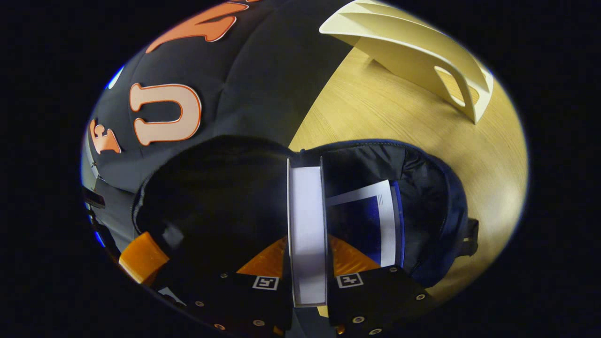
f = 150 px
| camera distance point 301,206 minus point 357,253 (cm) | 3.1 |
| closest to lens, point 347,103 or point 322,258 | point 322,258 |
| direct distance point 322,258–point 301,206 (cm) | 5.4 |
| point 273,62 distance to camera (cm) | 30.4 |
| far object point 248,106 vs point 415,140 | point 248,106 |
| distance from point 248,106 to point 415,140 (cm) | 45.9 |
